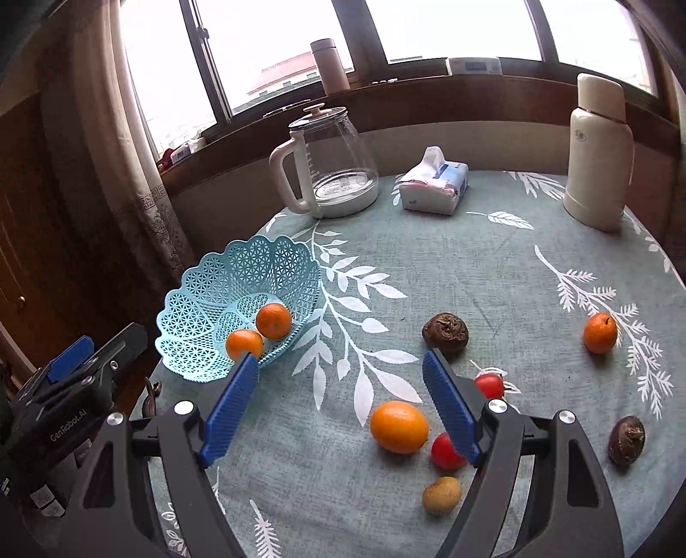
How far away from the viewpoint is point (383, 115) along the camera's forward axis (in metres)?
0.533

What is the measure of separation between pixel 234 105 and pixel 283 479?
3.387 ft

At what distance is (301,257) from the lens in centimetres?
32.0

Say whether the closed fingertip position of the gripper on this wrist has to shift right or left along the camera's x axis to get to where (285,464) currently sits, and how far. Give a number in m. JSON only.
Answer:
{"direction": "left", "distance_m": 0.046}

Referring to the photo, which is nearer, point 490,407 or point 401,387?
point 490,407

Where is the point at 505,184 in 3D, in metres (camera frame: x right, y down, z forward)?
(0.314, -0.187, 0.407)

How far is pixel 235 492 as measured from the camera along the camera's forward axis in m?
0.158

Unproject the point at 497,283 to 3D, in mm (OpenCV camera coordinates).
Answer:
(174, 0, 257)

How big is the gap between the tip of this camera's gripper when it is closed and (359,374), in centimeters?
11.1

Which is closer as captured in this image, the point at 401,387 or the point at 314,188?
the point at 401,387

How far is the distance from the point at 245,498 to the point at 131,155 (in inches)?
40.81

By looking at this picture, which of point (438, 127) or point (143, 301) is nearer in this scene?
point (438, 127)

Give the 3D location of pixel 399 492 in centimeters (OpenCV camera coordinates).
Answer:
(4.2, 14.7, 14.0)

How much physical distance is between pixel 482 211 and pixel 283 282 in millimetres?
320

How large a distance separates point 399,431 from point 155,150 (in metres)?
1.399

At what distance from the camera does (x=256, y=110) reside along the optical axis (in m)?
0.707

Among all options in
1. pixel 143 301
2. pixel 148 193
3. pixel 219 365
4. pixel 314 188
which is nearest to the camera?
pixel 219 365

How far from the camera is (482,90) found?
0.412 metres

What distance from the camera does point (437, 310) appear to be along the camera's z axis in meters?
0.258

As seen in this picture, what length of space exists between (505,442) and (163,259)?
1128mm

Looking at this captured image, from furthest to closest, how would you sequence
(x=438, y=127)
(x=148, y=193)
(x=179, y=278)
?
(x=179, y=278) → (x=148, y=193) → (x=438, y=127)

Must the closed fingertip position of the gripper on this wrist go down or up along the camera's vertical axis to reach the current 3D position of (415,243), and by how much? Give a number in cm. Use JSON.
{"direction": "up", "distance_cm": 9.0}

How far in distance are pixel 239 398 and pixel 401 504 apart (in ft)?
0.465

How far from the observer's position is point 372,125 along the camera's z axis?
55.8 cm

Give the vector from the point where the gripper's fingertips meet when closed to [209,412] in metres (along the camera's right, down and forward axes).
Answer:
(-0.044, 0.006, -0.058)

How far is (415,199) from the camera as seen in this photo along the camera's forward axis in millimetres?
403

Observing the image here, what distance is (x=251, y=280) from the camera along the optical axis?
0.358 m
